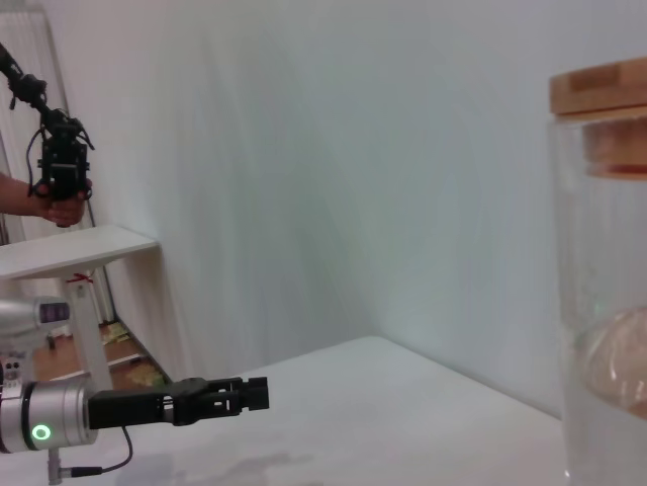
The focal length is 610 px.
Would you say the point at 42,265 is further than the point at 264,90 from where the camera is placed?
Yes

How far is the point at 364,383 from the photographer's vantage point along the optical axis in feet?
2.52

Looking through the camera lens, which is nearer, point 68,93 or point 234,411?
point 234,411

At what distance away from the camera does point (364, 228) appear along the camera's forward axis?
0.89m

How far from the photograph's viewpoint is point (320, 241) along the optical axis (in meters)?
1.02

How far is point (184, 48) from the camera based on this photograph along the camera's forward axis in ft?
4.50

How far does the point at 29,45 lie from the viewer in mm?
2752

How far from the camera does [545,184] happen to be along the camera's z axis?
23.56 inches

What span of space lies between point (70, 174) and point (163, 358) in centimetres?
134.1

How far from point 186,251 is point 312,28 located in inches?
38.11

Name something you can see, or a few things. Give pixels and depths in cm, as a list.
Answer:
- white side table (70, 254): 198.1 cm

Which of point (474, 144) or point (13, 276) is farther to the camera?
point (13, 276)

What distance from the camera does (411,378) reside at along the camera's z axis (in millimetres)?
766

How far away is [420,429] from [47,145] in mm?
838

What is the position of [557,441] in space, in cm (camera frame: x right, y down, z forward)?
(21.7, 18.9, 59.2)

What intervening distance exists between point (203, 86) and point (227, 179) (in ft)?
0.68

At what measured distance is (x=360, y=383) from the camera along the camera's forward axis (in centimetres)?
76.8

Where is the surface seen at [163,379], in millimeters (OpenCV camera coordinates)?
(-654, 525, 2406)
